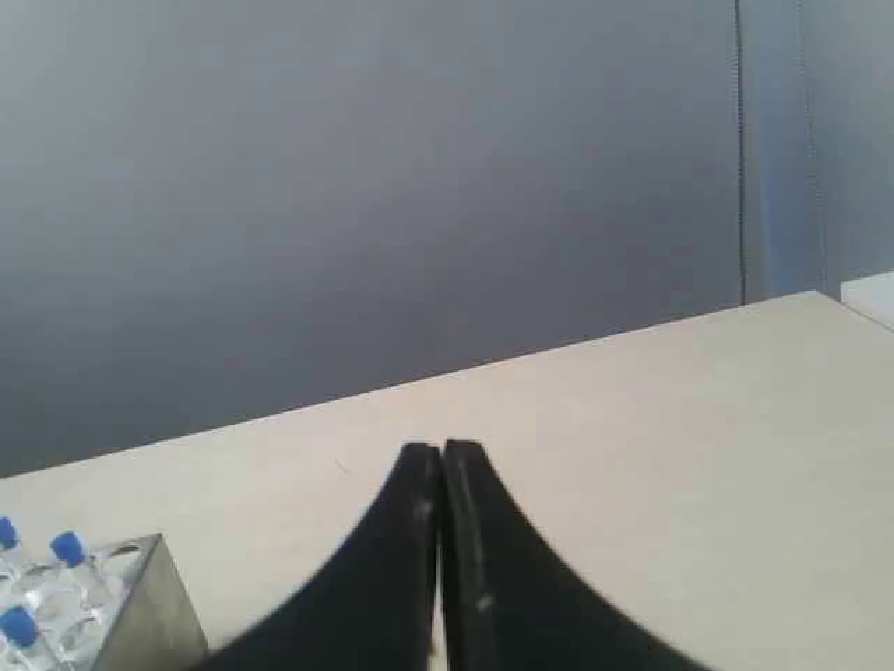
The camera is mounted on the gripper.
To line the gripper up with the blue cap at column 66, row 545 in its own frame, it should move 19.0 centimeters left and 16.5 centimeters down.
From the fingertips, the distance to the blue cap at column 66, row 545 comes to 31.5 centimeters.
